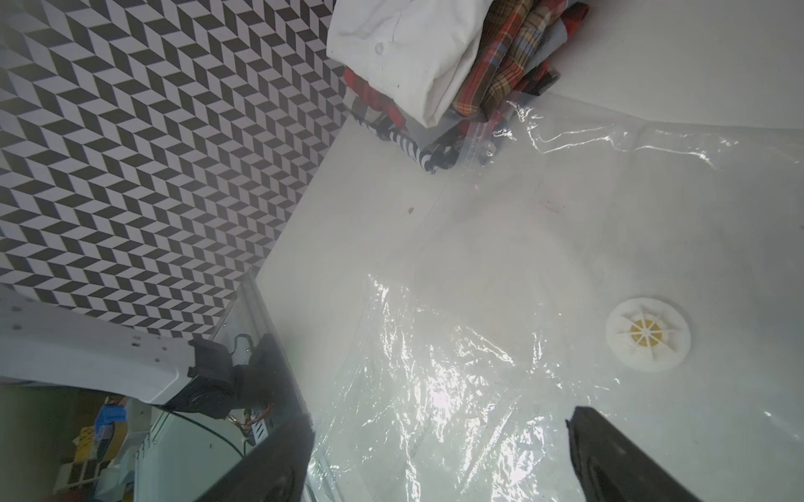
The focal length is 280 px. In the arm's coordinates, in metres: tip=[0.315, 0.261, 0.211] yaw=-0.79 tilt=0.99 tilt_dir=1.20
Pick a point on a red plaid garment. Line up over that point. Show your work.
Red plaid garment: pixel (509, 60)
Spot straight below the gripper: (528, 395)
Gap right in the picture ≈ 0.042 m (measured in the arm's xy plane; from this camera angle, the point appears left of the landing spot)
Gap up in the picture ≈ 0.301 m
Picture right, in the arm's axes = (cos(yaw), sin(yaw)) = (cos(-0.79), sin(-0.79)) = (0.704, -0.710)
Picture up, in the arm's axes = (-sin(yaw), cos(yaw)) = (0.710, 0.704)
Move = gap right × picture right + gap up × picture up = 0.042 × (0.704, -0.710) + 0.301 × (0.710, 0.704) = (0.243, 0.182) m
New position = tip + move = (0.315, 0.261) + (0.243, 0.182) = (0.558, 0.443) m
Distance to move = √(0.243² + 0.182²) = 0.304 m
Already lined up (within 0.02 m)? 0.304 ≥ 0.02, so no
